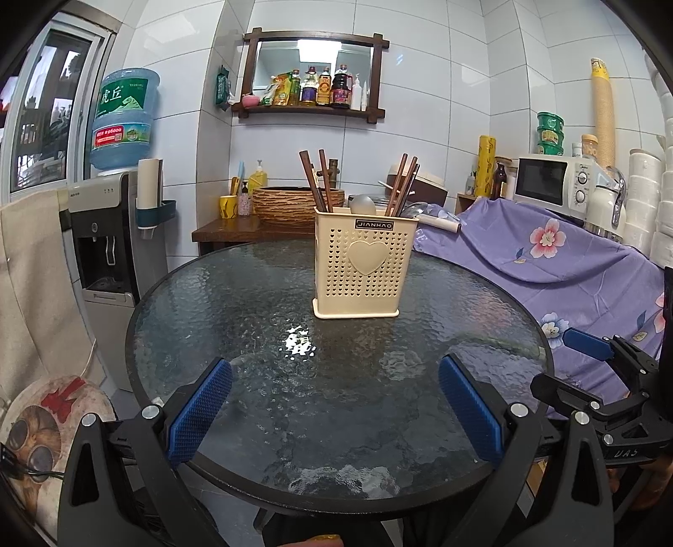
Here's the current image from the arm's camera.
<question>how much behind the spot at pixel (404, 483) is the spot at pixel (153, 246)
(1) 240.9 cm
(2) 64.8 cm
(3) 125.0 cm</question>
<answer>(2)</answer>
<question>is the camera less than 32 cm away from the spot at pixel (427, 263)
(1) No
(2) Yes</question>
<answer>(1)</answer>
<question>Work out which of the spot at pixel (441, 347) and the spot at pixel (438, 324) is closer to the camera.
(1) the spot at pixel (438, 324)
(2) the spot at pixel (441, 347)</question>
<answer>(2)</answer>
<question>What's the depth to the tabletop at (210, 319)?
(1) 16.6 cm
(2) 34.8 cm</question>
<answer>(2)</answer>
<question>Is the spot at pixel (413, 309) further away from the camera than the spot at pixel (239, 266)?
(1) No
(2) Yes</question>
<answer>(1)</answer>
